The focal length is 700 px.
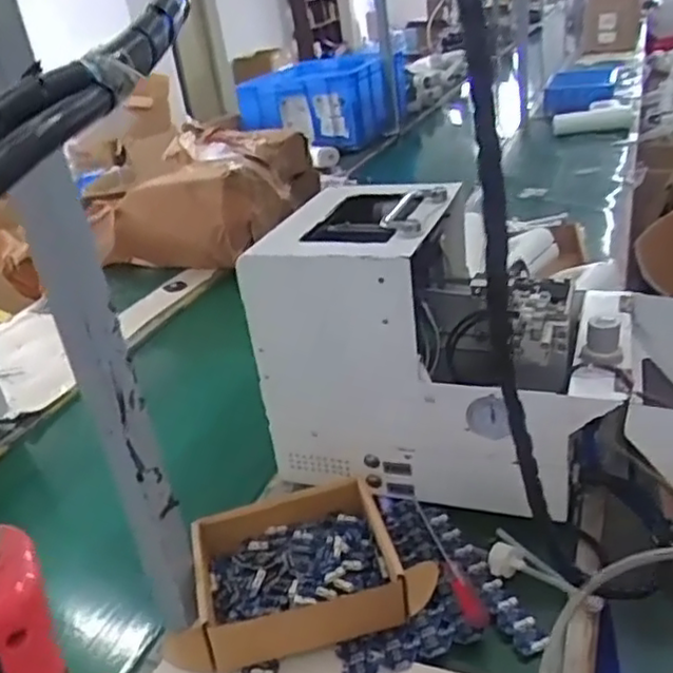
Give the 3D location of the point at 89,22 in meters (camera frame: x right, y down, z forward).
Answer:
(-0.316, -0.401, 0.896)

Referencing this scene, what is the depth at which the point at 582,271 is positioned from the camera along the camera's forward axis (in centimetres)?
96.6

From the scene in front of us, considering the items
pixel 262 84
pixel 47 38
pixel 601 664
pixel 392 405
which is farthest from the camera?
pixel 262 84

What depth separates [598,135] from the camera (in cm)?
224.6

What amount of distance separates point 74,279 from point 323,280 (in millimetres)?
231

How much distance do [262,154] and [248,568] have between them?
109.4cm

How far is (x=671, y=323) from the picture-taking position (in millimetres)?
757

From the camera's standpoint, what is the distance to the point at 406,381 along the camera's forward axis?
25.58 inches

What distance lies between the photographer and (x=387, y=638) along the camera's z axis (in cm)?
57.1

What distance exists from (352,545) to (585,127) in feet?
6.836

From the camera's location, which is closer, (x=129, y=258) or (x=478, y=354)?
(x=478, y=354)

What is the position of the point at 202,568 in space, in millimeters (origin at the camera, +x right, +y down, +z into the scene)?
(-121, 208, 629)

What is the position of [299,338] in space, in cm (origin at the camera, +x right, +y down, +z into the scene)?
(-3.6, 0.2, 66.5)

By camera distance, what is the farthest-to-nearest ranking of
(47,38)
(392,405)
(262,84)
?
(262,84) > (47,38) > (392,405)

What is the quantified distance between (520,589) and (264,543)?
232mm

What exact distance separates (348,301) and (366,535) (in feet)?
0.702

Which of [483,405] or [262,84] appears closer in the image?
[483,405]

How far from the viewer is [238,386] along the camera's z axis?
1361mm

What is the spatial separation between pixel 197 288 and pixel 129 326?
15.4 centimetres

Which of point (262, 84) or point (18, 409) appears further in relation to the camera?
point (262, 84)

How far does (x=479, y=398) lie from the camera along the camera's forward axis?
0.630 meters

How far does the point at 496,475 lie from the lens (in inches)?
26.00

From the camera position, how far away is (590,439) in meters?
0.682
